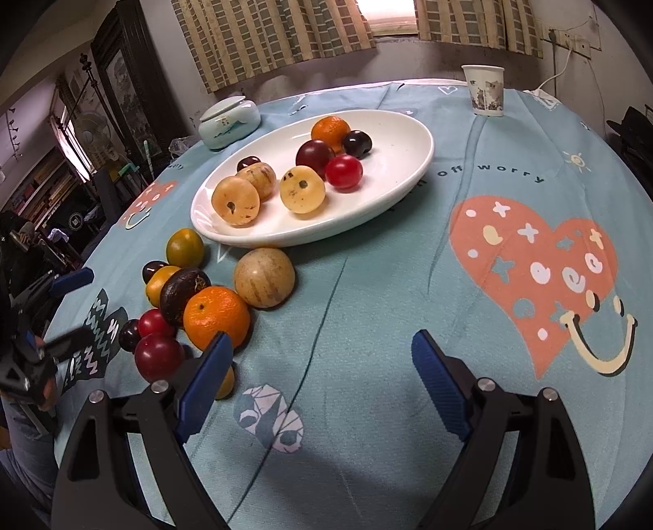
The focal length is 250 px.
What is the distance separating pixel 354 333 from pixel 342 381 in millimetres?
28

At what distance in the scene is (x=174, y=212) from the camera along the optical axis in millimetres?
311

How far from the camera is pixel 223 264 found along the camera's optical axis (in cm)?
21.0

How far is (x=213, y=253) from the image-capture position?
225 millimetres

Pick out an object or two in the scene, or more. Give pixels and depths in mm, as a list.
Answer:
- white oval plate (405, 162): 221 mm
- red tomato (344, 171): 200 mm
- paper cup (485, 95): 258 mm
- tan melon (264, 277): 150 mm
- teal printed cloth (512, 170): 186 mm

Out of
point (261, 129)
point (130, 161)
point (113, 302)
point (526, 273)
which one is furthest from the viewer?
point (130, 161)

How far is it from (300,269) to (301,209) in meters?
0.049

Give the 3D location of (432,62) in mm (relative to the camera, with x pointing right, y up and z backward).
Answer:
(420, 797, -683)

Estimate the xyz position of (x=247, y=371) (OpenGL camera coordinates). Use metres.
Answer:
(-0.048, -0.066, -0.140)

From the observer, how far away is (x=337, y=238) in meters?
0.187

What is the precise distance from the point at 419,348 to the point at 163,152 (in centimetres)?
175.9

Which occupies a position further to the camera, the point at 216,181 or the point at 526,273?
the point at 216,181

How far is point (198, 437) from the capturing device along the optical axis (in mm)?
113

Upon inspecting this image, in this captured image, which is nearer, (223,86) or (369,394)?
(369,394)

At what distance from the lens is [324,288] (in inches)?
6.37

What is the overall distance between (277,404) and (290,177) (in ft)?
0.517

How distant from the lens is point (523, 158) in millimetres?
193

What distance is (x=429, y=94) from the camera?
1.221 ft
